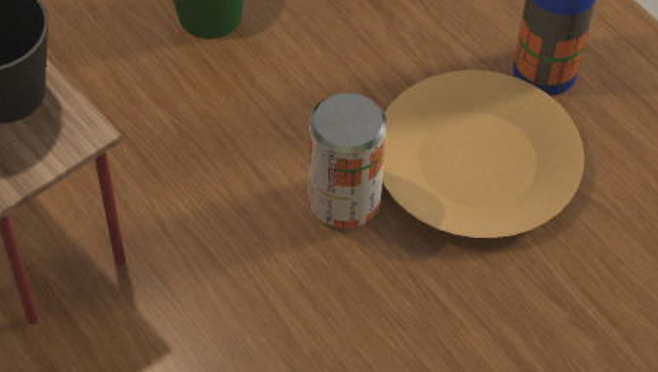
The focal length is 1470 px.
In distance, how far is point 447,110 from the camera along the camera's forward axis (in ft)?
4.62

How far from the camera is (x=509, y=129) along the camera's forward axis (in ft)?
4.60

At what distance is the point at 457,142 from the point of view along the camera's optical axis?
139.1cm

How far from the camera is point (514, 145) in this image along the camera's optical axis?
1.39 metres

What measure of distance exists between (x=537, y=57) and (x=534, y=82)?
0.116ft

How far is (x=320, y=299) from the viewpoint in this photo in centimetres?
129.3

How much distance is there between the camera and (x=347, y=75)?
4.729ft

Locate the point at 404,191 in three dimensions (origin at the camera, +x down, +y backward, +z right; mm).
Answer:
(5, -1345, 69)

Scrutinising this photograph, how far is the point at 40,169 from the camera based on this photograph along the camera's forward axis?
112.7 centimetres

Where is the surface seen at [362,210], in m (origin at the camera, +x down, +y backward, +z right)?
(0.022, -1.315, 0.030)

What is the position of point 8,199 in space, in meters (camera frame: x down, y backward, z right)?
(0.010, -1.111, -0.245)

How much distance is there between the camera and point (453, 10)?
4.895 ft

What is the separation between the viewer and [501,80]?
1420 millimetres
